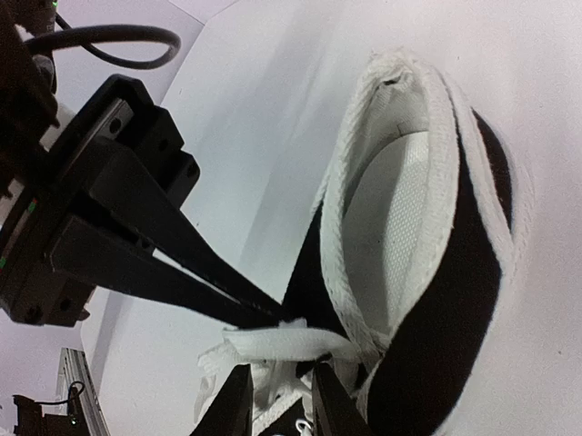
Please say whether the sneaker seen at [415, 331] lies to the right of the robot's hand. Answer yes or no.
yes
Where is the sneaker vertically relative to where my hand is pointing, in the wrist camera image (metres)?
up by 0.034 m
